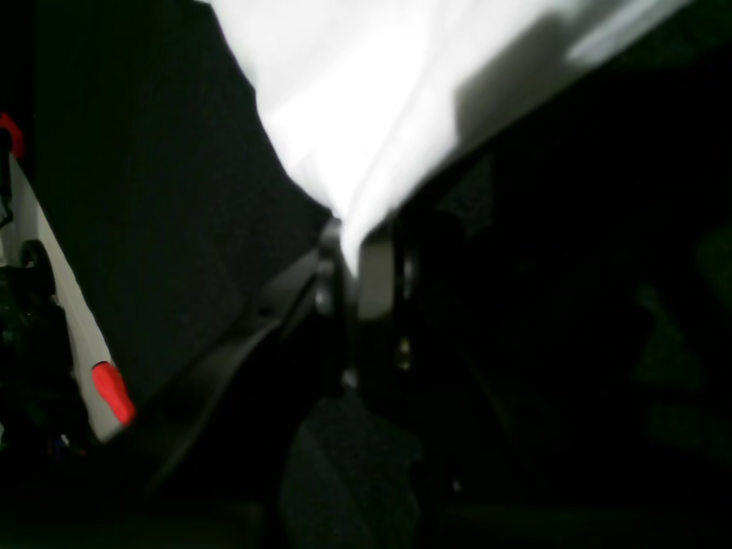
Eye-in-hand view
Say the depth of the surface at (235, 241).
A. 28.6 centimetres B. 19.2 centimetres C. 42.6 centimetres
B
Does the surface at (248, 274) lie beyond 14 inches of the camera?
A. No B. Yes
A
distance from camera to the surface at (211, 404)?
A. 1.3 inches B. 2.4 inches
B
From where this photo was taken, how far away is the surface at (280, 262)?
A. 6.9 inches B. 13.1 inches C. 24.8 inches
A
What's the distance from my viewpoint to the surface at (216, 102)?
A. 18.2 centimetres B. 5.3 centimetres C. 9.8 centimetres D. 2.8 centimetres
A
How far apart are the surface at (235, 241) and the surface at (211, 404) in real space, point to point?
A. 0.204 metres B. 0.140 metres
B
